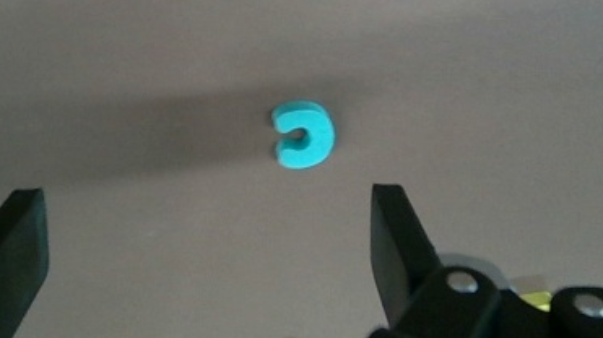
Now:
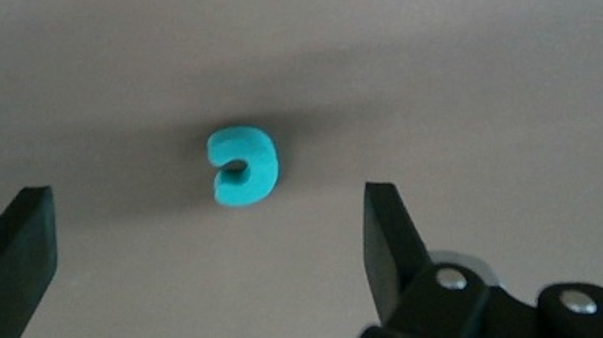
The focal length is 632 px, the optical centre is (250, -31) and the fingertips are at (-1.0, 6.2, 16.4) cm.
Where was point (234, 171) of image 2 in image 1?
[294, 139]
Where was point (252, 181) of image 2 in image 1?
[311, 146]
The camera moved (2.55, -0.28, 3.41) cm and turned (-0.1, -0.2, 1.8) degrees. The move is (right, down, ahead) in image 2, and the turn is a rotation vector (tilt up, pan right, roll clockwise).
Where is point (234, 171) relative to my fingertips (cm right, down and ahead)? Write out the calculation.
Match in image 1: (294, 139)
Lens distortion: small
With the camera's turn undone = (294, 139) rotated by (0.1, 0.2, -1.8) degrees = (301, 136)
Parallax in x = 301 - 234 = 67 px
Pixels from centre = 301 - 250 = 51 px
Depth = (focal length · move right - pixels from centre · move ahead) / parallax = (632 · 2.55 - 51 · 3.41) / 67 = (1611.6 - 173.91) / 67 = 1437.69 / 67 = 21.5 cm
Right of the camera = (x - centre x) · depth / focal length = (234 - 250) · 21.5 / 632 = -0.5 cm
Down from the camera = (y - centre y) · depth / focal length = (171 - (-31)) · 21.5 / 632 = 6.9 cm
Offset = (right, down, depth) - fingertips = (-0.5, 6.9, 21.5) - (-1.0, 6.2, 16.4) = (0.5, 0.7, 5.1) cm
Would closing now pinch that exact spot? no
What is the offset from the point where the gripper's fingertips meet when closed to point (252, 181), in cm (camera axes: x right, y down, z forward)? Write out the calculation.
Match in image 1: (311, 146)
Lens distortion: small
With the camera's turn undone = (311, 146) rotated by (0.1, 0.2, -1.8) degrees = (319, 143)
Parallax in x = 319 - 252 = 67 px
Pixels from centre = 319 - 250 = 69 px
Depth = (focal length · move right - pixels from centre · move ahead) / parallax = (632 · 2.55 - 69 · 3.41) / 67 = (1611.6 - 235.29) / 67 = 1376.31 / 67 = 20.5 cm
Right of the camera = (x - centre x) · depth / focal length = (252 - 250) · 20.5 / 632 = 0.1 cm
Down from the camera = (y - centre y) · depth / focal length = (181 - (-31)) · 20.5 / 632 = 6.9 cm
Offset = (right, down, depth) - fingertips = (0.1, 6.9, 20.5) - (-1.0, 6.2, 16.4) = (1.1, 0.7, 4.1) cm
Would closing now pinch that exact spot? no
